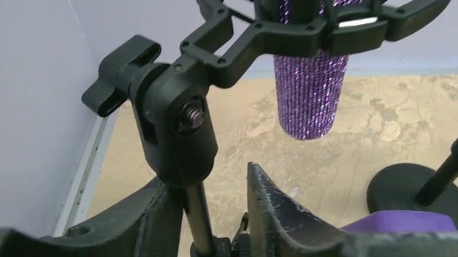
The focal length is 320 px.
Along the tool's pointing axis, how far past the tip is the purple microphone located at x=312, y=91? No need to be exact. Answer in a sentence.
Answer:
For the fingertips to be even with the purple microphone located at x=312, y=91, the arm must advance 4cm.
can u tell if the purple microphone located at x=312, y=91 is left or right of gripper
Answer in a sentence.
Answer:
To line up with the purple microphone located at x=312, y=91, the gripper must shift right.
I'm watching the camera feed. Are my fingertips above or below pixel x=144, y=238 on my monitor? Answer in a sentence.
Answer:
The fingertips appear above pixel x=144, y=238 in the picture.
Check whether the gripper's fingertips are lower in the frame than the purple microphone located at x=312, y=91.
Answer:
Yes.
